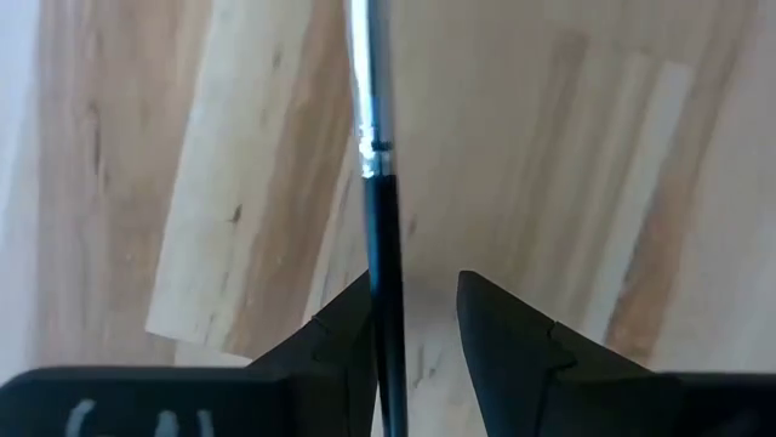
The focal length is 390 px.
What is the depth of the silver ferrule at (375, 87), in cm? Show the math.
Physical size: about 1.0 cm
Edges: (353, 89), (390, 87)
Apparent size = sqrt((390 - 353)^2 + (89 - 87)^2) = 37 px
Depth = focal length * physical size / apparent size = 390 * 1.0 / 37 = 10.5 cm
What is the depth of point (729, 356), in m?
0.118
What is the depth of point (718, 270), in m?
0.115
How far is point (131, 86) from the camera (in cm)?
10.6
